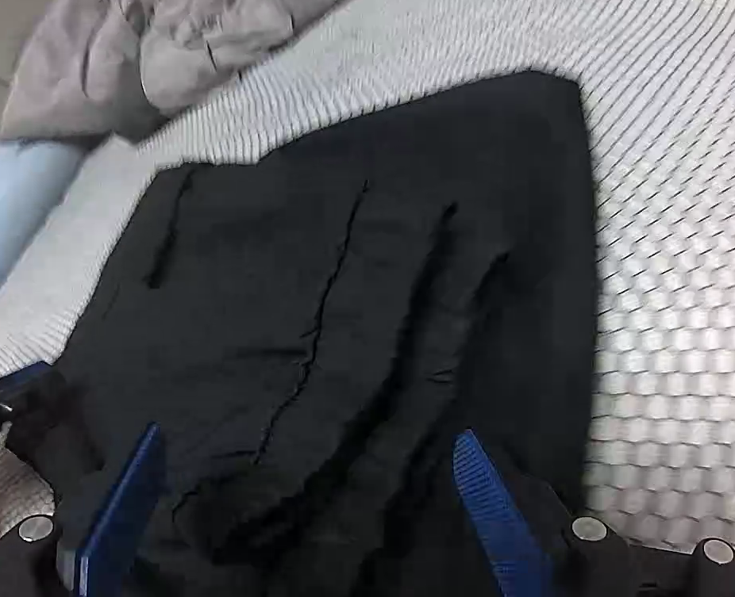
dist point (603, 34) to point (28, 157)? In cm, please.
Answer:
86.8
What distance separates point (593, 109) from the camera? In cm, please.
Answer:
20.0
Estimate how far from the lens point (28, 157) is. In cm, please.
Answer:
68.3
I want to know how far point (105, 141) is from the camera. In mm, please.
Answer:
726
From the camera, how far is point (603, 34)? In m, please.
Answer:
0.226
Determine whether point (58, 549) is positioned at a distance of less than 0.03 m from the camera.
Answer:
No
